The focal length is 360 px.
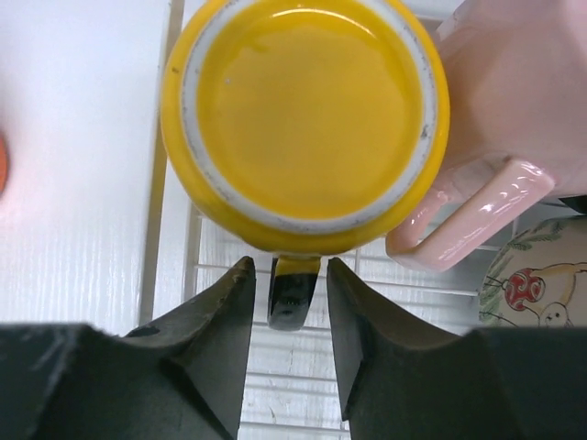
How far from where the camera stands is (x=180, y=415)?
0.198ft

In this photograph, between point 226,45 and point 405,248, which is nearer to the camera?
point 226,45

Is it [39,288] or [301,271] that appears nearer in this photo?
[301,271]

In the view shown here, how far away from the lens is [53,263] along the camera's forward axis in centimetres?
21.8

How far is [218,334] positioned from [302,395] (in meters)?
0.174

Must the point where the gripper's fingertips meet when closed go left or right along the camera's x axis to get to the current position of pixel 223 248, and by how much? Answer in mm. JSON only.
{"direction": "left", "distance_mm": 43}

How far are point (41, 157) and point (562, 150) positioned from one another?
10.14 inches

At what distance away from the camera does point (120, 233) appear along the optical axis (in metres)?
0.220

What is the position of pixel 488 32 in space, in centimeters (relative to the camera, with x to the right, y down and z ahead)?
(5.1, -5.0, 9.3)

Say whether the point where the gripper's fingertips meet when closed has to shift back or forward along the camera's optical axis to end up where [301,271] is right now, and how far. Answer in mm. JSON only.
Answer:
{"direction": "back", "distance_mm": 41}

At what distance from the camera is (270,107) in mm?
97

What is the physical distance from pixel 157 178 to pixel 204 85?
14.1 centimetres

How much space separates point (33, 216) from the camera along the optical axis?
0.217 metres

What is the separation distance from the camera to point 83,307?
8.66 inches

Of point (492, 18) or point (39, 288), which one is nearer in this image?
point (492, 18)

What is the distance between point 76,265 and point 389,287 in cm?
19.7

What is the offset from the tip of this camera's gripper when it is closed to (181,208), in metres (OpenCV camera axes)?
(-0.069, -0.026, 0.072)

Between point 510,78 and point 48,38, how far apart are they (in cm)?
25.2

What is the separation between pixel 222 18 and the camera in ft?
0.305

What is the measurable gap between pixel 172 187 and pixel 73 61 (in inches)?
3.83

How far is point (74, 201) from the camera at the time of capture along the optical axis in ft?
0.715

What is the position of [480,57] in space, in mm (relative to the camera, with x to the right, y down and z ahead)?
(51, -45, 96)

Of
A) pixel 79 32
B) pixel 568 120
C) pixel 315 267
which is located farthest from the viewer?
pixel 79 32

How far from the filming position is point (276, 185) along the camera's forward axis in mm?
96

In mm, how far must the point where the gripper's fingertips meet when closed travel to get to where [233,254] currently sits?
83

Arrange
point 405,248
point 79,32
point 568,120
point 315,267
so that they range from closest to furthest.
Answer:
point 568,120 → point 315,267 → point 405,248 → point 79,32

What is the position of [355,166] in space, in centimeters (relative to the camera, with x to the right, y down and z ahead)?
(1.7, -1.5, 9.8)
